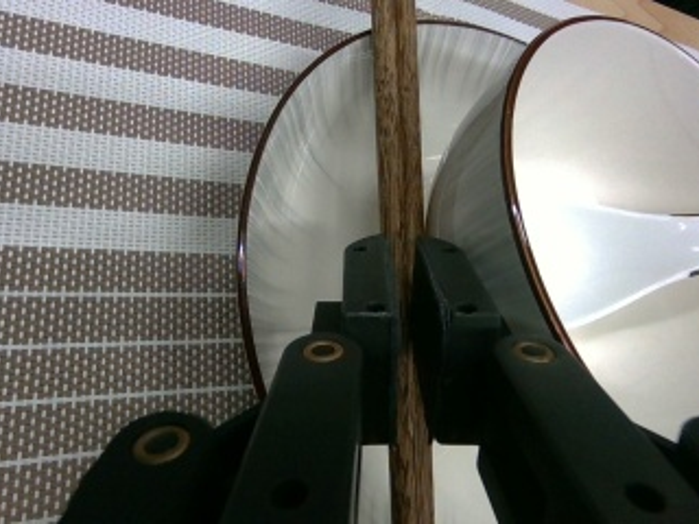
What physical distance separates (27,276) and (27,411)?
3.2 centimetres

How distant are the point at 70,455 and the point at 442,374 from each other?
0.294 feet

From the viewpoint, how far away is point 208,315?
13.1cm

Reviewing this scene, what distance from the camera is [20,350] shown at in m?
0.111

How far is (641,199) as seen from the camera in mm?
148

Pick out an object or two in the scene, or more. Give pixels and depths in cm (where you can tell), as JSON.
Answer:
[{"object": "brown wooden chopstick", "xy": [396, 132]}, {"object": "white bowl", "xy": [634, 164], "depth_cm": 14.5}, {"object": "saucer", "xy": [309, 186], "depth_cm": 13.8}, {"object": "striped placemat", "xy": [57, 164], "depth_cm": 12.6}]

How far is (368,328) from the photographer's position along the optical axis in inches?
3.05

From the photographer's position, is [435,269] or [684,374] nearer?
[435,269]

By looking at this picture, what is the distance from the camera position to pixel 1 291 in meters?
0.113

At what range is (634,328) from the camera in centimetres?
15.8

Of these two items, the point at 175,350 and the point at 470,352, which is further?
the point at 175,350

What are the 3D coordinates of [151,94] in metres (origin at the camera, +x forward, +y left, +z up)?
(0.142, 0.059, 0.050)

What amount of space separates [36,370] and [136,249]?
0.121 feet

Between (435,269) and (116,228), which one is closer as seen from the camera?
(435,269)

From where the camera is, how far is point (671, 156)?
14.2cm

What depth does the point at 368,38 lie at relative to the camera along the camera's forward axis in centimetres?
13.0

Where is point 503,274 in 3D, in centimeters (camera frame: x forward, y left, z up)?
(8.4, -2.8, -0.2)

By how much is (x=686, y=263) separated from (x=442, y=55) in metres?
0.101
